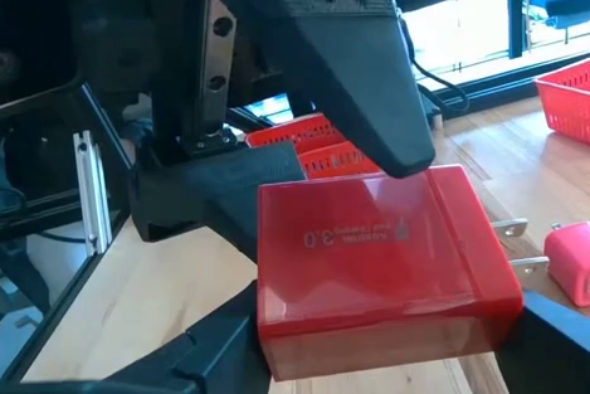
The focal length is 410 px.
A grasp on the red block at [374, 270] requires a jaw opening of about 0.055 m.
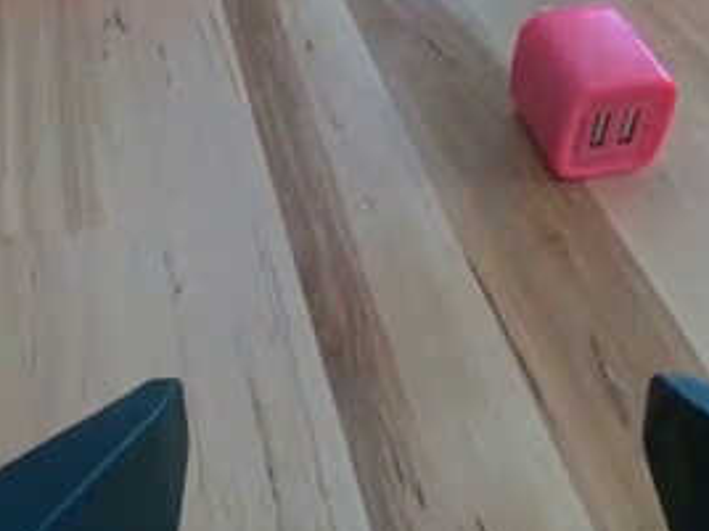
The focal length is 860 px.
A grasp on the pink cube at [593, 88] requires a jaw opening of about 0.046 m.
